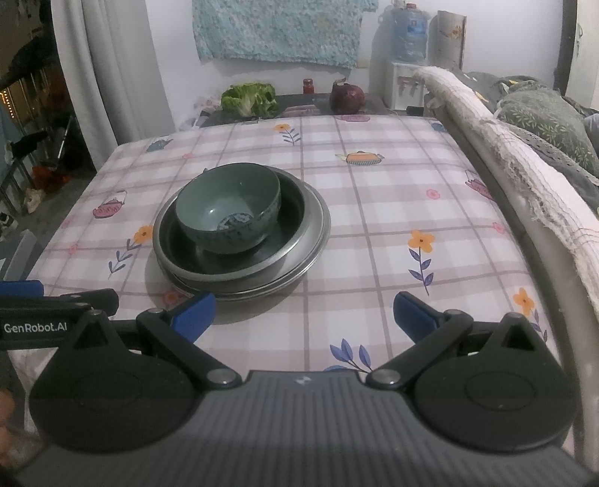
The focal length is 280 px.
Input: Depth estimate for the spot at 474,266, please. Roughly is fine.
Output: 28 centimeters
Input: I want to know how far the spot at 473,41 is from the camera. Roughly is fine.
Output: 148 centimeters
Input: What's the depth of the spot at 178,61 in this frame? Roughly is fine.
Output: 160 centimeters
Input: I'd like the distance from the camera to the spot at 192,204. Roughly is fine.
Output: 30 centimeters
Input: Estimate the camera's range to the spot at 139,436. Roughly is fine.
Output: 3 centimeters
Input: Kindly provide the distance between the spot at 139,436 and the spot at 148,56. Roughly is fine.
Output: 194 centimeters
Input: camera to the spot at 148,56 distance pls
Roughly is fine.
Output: 131 centimeters
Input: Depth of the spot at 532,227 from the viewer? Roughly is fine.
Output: 30 centimeters
